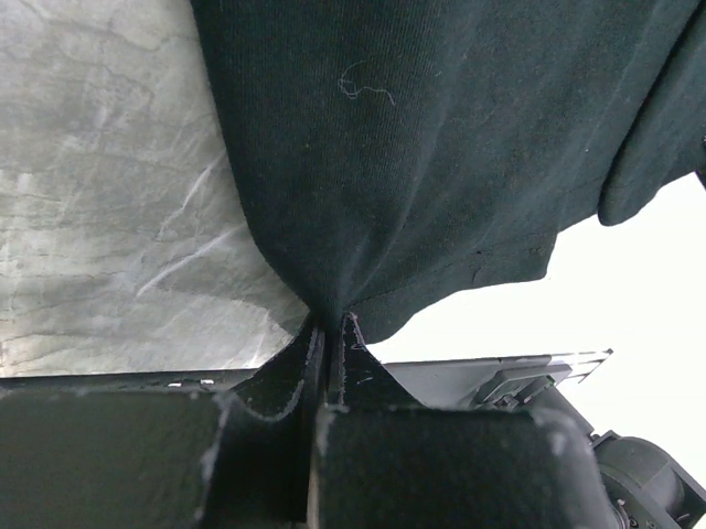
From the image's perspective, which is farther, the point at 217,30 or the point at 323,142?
the point at 323,142

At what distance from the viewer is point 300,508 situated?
0.239ft

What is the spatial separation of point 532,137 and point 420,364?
0.134 metres

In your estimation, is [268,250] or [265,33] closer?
[265,33]

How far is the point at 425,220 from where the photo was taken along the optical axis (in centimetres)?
14.7

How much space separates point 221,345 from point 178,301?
0.027 metres

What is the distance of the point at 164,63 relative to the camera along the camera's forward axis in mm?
75

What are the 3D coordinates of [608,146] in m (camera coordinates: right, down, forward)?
(0.119, -0.056, 0.197)

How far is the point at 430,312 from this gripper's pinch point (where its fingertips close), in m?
0.067

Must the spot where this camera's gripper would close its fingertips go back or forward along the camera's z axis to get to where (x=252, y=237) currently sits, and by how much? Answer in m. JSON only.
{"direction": "back", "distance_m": 0.036}

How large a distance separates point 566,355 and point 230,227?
17.28 inches

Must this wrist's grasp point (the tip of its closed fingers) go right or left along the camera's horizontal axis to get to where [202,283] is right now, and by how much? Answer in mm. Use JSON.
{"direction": "left", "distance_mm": 34}

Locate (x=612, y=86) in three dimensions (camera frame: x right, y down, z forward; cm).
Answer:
(9.6, -6.7, 15.8)

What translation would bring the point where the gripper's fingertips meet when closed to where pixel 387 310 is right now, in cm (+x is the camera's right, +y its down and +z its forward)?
(2.1, 0.0, 2.6)

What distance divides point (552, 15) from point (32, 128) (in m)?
0.128

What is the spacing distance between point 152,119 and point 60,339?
0.060 meters

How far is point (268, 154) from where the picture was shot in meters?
0.097

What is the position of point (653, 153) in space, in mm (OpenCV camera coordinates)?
(152, -57, 215)

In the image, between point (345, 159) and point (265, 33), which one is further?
point (345, 159)

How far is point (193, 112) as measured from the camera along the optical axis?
0.274ft

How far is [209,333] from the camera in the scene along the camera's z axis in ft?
0.423

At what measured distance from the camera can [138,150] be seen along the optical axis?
8.3 cm

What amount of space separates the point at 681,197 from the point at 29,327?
367 mm

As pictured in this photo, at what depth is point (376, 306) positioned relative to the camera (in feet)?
0.552

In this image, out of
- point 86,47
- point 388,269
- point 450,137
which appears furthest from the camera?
point 388,269

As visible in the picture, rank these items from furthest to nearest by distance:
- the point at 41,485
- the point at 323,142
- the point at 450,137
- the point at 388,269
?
the point at 388,269, the point at 450,137, the point at 323,142, the point at 41,485

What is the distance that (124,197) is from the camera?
0.288 feet
